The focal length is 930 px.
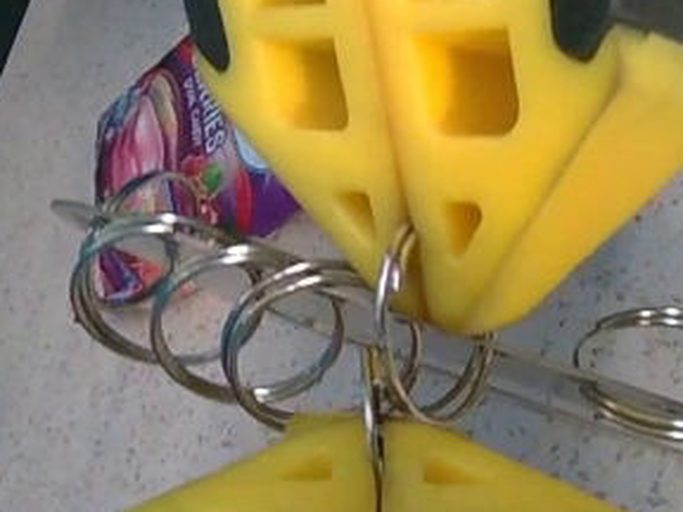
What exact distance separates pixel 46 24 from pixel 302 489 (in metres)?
0.587

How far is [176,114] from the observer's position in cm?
38.8

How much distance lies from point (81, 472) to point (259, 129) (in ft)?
1.095

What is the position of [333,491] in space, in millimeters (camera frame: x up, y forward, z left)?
(-19, 78, 1)

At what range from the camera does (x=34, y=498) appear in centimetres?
41.9

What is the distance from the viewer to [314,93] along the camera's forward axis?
0.328 feet

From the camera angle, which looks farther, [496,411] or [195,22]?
[496,411]

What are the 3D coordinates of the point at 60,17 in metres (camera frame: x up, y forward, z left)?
(0.156, 0.595, 0.184)

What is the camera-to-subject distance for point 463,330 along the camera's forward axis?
0.321 ft

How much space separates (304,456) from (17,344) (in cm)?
42.4

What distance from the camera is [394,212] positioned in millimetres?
94

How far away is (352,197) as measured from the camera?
0.099 m

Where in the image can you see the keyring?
(430, 373)

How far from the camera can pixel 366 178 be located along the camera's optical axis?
0.309ft

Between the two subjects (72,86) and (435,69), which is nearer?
(435,69)

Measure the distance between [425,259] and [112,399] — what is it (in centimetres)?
33.4

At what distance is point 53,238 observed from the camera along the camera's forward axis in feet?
1.610

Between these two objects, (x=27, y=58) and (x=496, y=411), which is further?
(x=27, y=58)
